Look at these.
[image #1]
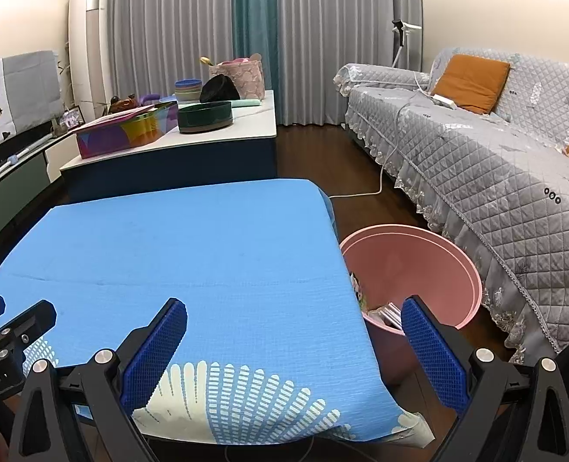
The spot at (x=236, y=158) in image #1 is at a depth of 539 mm.
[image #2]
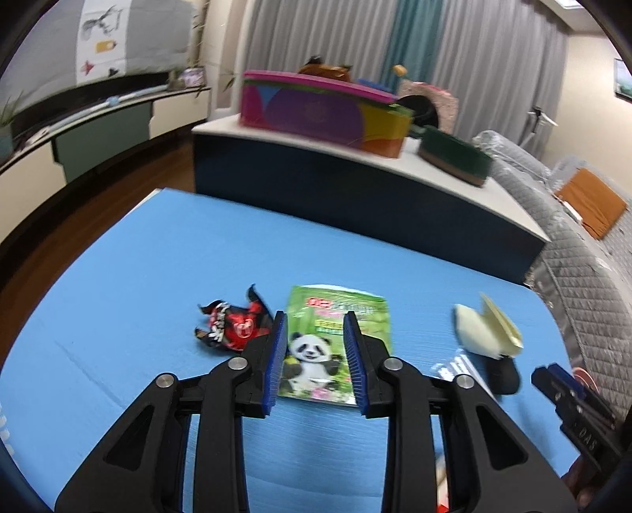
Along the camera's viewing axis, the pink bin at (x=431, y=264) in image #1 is 451 mm out.
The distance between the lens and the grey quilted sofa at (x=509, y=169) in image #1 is 432 mm.
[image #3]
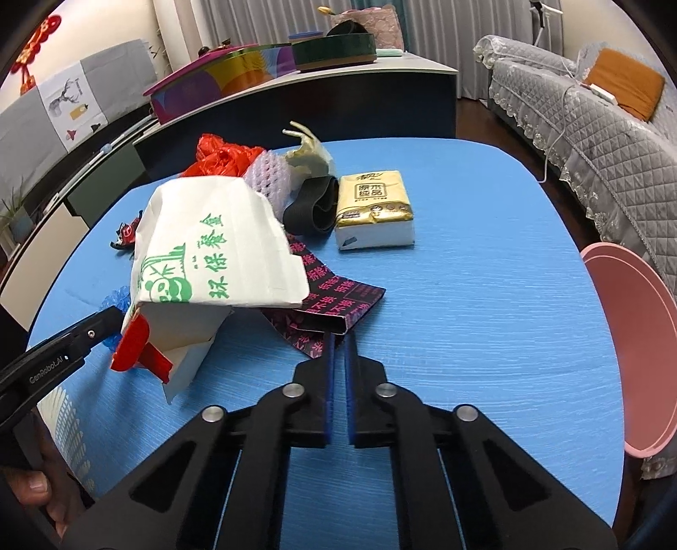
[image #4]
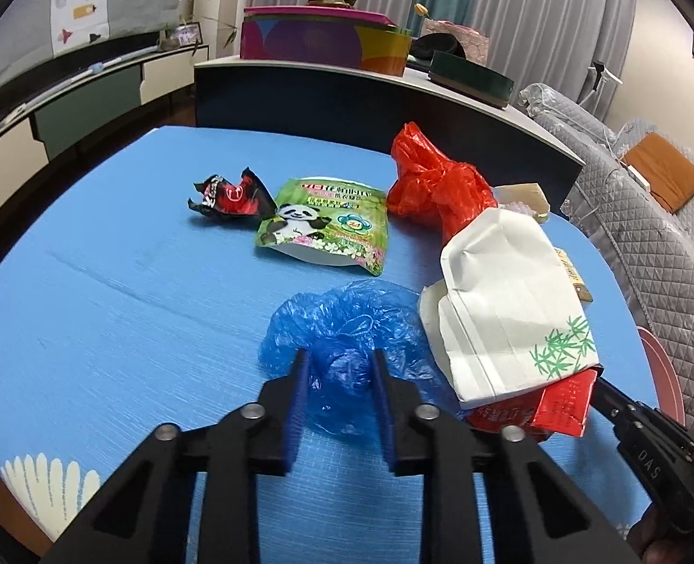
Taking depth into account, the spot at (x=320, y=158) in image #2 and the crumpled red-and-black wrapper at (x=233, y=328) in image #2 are 219 mm apart.
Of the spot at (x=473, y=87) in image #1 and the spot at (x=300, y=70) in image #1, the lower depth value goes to the spot at (x=473, y=87) in image #1.
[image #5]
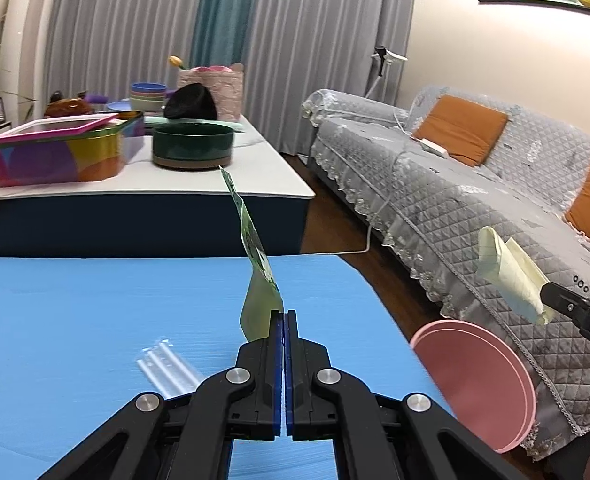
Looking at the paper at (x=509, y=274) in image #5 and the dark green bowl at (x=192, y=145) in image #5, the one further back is the dark green bowl.
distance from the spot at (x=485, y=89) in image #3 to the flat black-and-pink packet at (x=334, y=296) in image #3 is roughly 2280 mm
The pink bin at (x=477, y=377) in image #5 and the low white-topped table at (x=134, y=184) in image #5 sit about 647 mm from each other.
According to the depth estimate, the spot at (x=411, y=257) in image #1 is 477 mm from the camera.
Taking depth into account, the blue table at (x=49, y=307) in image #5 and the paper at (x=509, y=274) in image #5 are 470 mm apart.
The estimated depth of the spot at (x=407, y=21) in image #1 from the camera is 1688 mm.
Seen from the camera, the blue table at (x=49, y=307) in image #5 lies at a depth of 249 mm.
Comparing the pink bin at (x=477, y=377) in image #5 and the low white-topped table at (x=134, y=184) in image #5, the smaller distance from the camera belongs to the low white-topped table.
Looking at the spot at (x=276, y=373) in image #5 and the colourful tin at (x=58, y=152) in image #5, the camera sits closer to the spot at (x=276, y=373) in image #5.
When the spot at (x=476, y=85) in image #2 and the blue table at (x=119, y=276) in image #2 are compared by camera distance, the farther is the spot at (x=476, y=85) in image #2.
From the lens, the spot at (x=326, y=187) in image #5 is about 1750 mm away.
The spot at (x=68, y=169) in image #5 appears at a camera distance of 311 mm.
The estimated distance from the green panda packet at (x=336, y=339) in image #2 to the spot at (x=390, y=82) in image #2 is 2057 mm.
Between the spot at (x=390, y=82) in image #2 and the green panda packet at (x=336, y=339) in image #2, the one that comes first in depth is the green panda packet at (x=336, y=339) in image #2.
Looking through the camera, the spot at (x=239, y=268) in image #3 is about 116 mm away.
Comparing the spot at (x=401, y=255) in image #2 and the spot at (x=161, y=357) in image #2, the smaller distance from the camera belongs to the spot at (x=161, y=357) in image #2.
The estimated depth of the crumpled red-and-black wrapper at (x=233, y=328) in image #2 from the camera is 166 mm.
